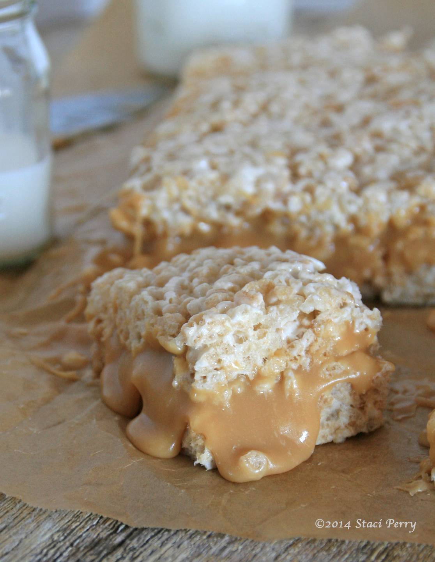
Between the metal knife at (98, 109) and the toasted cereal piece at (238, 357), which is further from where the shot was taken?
The metal knife
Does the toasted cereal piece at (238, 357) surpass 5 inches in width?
Nope
